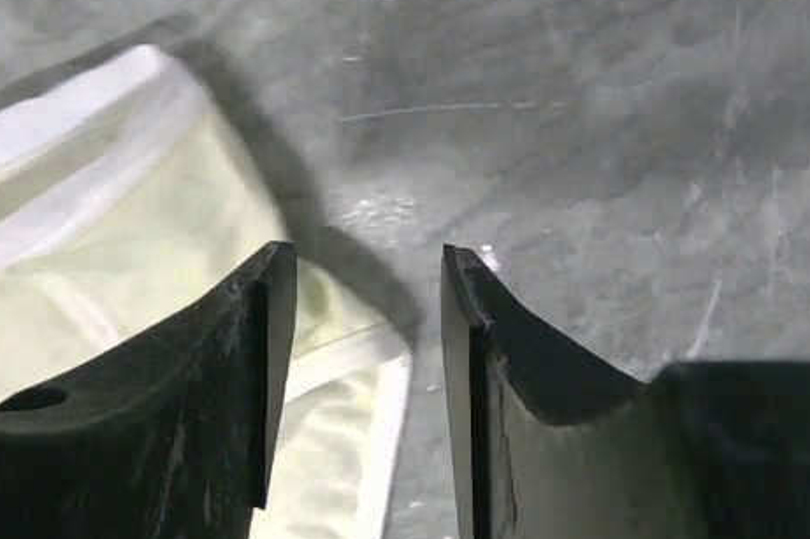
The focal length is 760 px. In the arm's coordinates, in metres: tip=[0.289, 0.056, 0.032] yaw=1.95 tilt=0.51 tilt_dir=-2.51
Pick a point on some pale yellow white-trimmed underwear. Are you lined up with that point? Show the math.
Pale yellow white-trimmed underwear: at (86, 209)
Spot straight below the gripper: (390, 207)
Error right in the image ≈ -0.069 m
Error up in the image ≈ -0.001 m
Image right, in the arm's axes = (cos(yaw), sin(yaw)) = (cos(1.95), sin(1.95)) = (-0.370, 0.929)
Image up, in the arm's axes = (-sin(yaw), cos(yaw)) = (-0.929, -0.370)
Move = error right · image right + error up · image up = -0.069 · (-0.370, 0.929) + (-0.001) · (-0.929, -0.370) = (0.026, -0.064) m
Target = tip + move = (0.289, 0.056) + (0.026, -0.064) = (0.315, -0.008) m
Length of the move = √(0.026² + (-0.064)²) = 0.069 m
Lined up (within 0.02 m)? 0.069 ≥ 0.02, so no
